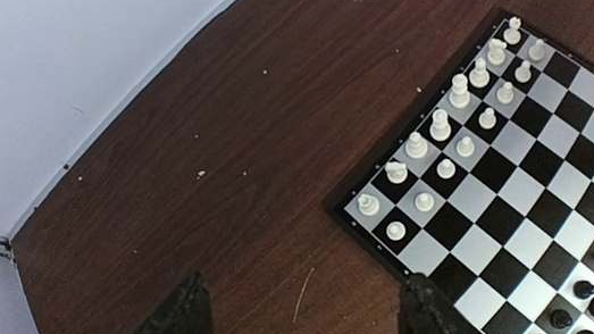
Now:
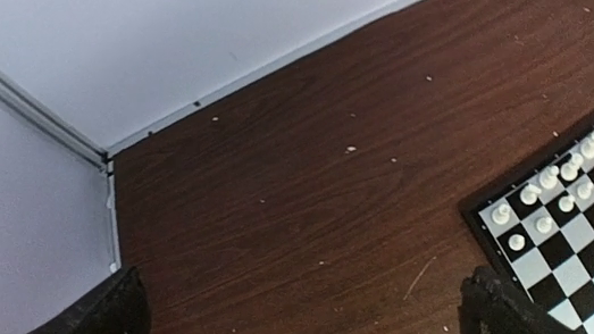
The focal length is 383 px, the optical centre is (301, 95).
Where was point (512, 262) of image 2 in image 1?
[398, 255]
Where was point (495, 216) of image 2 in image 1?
[363, 208]
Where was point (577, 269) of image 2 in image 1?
[482, 240]
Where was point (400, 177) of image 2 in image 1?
[255, 190]
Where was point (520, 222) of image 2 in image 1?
[395, 205]
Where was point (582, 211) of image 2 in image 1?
[469, 172]
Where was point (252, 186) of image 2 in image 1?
[124, 239]
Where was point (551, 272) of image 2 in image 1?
[449, 252]
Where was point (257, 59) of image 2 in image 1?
[102, 105]
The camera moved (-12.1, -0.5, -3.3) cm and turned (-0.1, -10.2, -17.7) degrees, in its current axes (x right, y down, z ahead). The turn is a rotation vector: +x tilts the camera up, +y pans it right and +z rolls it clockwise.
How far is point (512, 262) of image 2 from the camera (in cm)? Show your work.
In image 1: (398, 255)
Lens distortion: too large to triangulate
Depth ~ 31.3 cm
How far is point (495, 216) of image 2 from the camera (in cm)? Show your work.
In image 1: (363, 208)
Lens distortion: too large to triangulate
Depth ~ 34.3 cm
